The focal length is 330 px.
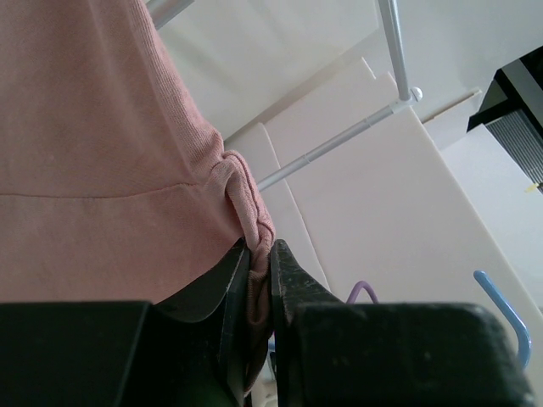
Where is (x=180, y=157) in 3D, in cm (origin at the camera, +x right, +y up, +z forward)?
(-4.2, 2.3, 15.0)

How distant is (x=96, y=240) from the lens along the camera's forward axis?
17.1 cm

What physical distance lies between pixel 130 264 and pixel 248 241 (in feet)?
0.247

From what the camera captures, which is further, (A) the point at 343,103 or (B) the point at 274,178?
(A) the point at 343,103

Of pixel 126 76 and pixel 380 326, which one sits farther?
pixel 126 76

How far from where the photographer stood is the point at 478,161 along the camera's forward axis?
181.1 centimetres

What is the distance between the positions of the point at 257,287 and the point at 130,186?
0.288 feet

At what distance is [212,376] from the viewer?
6.2cm

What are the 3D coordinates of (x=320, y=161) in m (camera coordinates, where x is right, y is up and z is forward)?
(0.126, 0.127, 0.901)

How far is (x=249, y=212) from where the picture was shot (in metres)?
0.130

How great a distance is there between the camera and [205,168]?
0.459 ft

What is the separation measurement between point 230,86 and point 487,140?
1.633 meters

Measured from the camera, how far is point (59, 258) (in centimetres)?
17.6

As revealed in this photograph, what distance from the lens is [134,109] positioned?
0.522 ft

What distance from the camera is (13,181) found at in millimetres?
182

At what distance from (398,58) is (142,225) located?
0.487m

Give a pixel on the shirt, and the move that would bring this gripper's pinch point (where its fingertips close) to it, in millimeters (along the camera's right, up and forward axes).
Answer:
(246, 220), offset (-5, 11, -20)

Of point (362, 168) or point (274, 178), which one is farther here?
point (362, 168)
